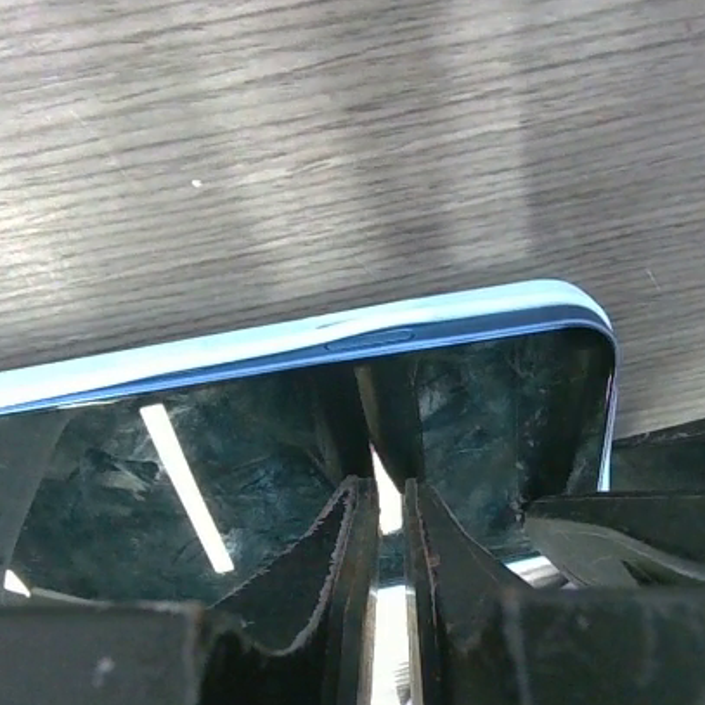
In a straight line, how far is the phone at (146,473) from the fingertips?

About 5.2 cm from the phone.

